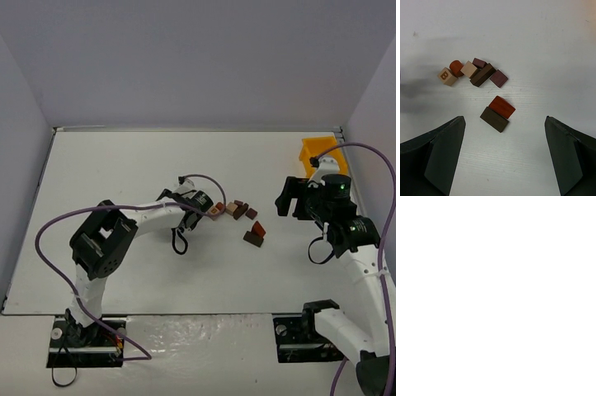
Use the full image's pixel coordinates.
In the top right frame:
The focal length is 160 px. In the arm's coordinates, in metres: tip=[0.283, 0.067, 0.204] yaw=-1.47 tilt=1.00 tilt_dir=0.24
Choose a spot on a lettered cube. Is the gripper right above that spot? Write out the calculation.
Lettered cube: pixel (448, 76)
Going straight down, the gripper lands at: (525, 118)
Error right in the picture ≈ -0.169 m
Error up in the picture ≈ 0.098 m
Picture right, in the arm's axes = (cos(yaw), sin(yaw)) = (cos(-1.47), sin(-1.47)) = (0.101, -0.995)
Picture up, in the arm's axes = (-sin(yaw), cos(yaw)) = (0.995, 0.101)
Move = error right × picture right + error up × picture up = -0.169 × (0.101, -0.995) + 0.098 × (0.995, 0.101) = (0.080, 0.178) m
Target = tip + move = (0.283, 0.067) + (0.080, 0.178) = (0.363, 0.245) m
Distance to move = √(0.080² + 0.178²) = 0.195 m
Lined up (within 0.02 m)? 0.195 ≥ 0.02, so no
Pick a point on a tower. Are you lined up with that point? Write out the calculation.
Tower: pixel (498, 113)
Going straight down, the gripper lands at: (525, 118)
Error right in the picture ≈ -0.056 m
Error up in the picture ≈ 0.012 m
Picture right, in the arm's axes = (cos(yaw), sin(yaw)) = (cos(-1.47), sin(-1.47)) = (0.101, -0.995)
Picture up, in the arm's axes = (-sin(yaw), cos(yaw)) = (0.995, 0.101)
Move = error right × picture right + error up × picture up = -0.056 × (0.101, -0.995) + 0.012 × (0.995, 0.101) = (0.006, 0.057) m
Target = tip + move = (0.283, 0.067) + (0.006, 0.057) = (0.289, 0.124) m
Distance to move = √(0.006² + 0.057²) = 0.057 m
Lined up (within 0.02 m)? 0.057 ≥ 0.02, so no
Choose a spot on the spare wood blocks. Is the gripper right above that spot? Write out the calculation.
Spare wood blocks: pixel (483, 75)
Going straight down, the gripper lands at: (525, 118)
Error right in the picture ≈ -0.085 m
Error up in the picture ≈ 0.093 m
Picture right, in the arm's axes = (cos(yaw), sin(yaw)) = (cos(-1.47), sin(-1.47)) = (0.101, -0.995)
Picture up, in the arm's axes = (-sin(yaw), cos(yaw)) = (0.995, 0.101)
Move = error right × picture right + error up × picture up = -0.085 × (0.101, -0.995) + 0.093 × (0.995, 0.101) = (0.084, 0.094) m
Target = tip + move = (0.283, 0.067) + (0.084, 0.094) = (0.367, 0.161) m
Distance to move = √(0.084² + 0.094²) = 0.126 m
Lined up (within 0.02 m)? 0.126 ≥ 0.02, so no
